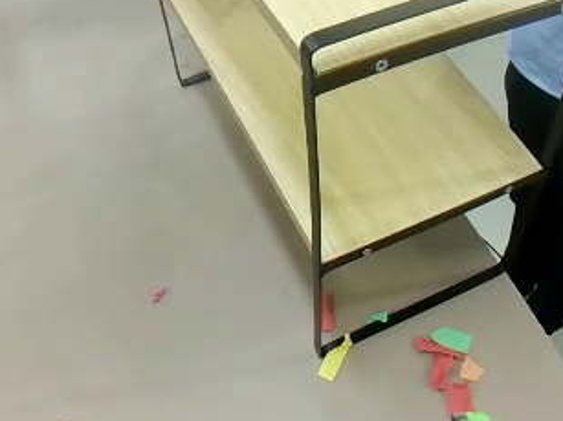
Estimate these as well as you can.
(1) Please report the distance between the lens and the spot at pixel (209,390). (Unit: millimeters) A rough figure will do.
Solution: approximately 581 mm
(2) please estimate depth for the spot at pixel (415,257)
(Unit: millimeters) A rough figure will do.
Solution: approximately 648 mm
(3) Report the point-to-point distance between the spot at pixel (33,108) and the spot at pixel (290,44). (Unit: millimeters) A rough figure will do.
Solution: approximately 574 mm
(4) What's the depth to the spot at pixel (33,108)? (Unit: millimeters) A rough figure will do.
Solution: approximately 810 mm
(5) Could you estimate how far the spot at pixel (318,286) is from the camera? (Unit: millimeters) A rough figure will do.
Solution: approximately 488 mm
